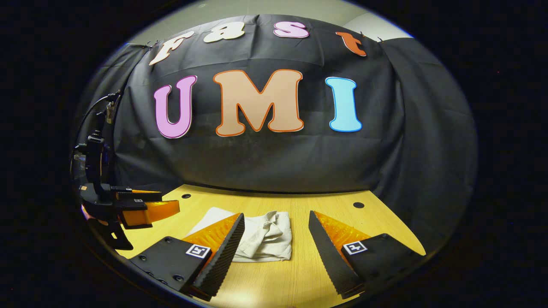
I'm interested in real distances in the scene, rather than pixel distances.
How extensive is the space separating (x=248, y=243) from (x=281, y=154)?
1.274 ft

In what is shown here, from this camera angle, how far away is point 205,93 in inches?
17.94

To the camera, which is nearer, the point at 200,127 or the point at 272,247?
the point at 272,247

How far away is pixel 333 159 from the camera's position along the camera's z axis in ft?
1.787

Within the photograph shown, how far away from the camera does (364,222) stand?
0.368 metres

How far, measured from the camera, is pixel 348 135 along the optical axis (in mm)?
525

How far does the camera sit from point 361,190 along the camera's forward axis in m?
0.593

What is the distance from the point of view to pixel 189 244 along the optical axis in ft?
0.213

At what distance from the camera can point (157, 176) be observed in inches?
22.25

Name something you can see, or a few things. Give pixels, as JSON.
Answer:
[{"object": "folded trousers", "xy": [261, 237]}]

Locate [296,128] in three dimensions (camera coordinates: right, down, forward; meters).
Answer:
(0.088, -0.130, 0.523)

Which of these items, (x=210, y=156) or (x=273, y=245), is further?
(x=210, y=156)

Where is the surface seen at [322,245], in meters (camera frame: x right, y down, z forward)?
(0.043, 0.090, 0.094)

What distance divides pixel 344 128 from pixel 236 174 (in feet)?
1.698

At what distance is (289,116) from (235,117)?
0.207 meters

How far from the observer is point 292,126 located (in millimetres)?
520

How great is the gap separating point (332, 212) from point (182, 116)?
0.759 meters

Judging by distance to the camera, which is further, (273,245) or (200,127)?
(200,127)
